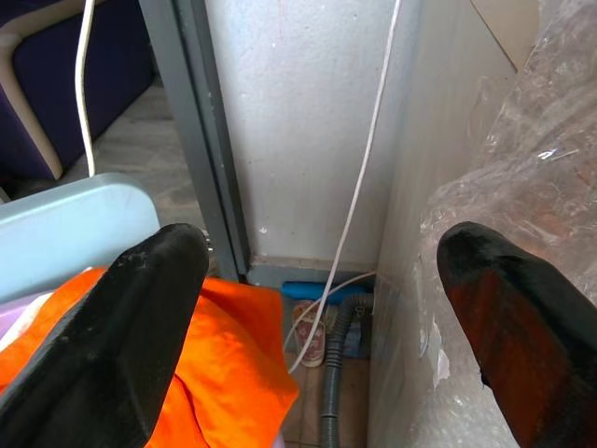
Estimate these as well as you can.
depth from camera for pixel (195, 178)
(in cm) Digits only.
77.1
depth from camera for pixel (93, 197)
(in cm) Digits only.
32.8
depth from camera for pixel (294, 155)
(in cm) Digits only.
76.9
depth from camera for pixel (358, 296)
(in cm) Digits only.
87.7
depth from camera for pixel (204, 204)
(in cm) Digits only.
81.6
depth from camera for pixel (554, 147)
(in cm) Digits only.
10.4
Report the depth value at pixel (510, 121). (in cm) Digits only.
12.1
